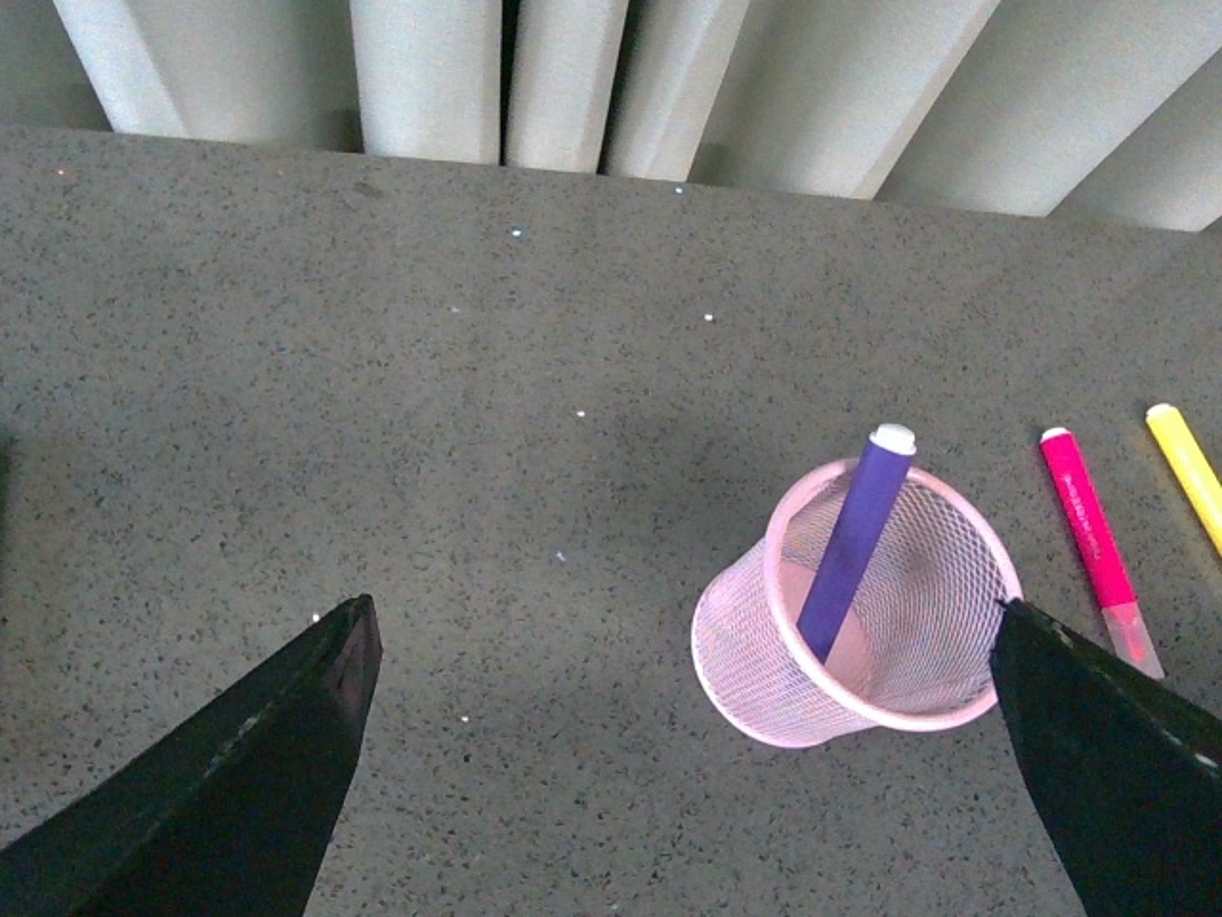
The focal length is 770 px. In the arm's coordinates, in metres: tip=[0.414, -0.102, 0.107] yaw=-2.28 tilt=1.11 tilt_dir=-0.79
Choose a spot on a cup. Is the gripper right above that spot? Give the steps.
Cup: pixel (764, 677)
Going straight down, the gripper lands at: (528, 838)
Gap right in the image ≈ 0.068 m
Gap up in the image ≈ 0.042 m
Image right, in the arm's axes = (cos(yaw), sin(yaw)) = (cos(-2.28), sin(-2.28)) = (-0.651, -0.759)
Image up, in the arm's axes = (-sin(yaw), cos(yaw)) = (0.759, -0.651)
Move = gap right * image right + gap up * image up = 0.068 * (-0.651, -0.759) + 0.042 * (0.759, -0.651) = (-0.012, -0.079) m
Target = tip + move = (0.414, -0.102) + (-0.012, -0.079) = (0.402, -0.181) m
Distance to move = sqrt((-0.012)^2 + (-0.079)^2) = 0.080 m
Lined up (within 0.02 m)? 0.080 >= 0.02, so no
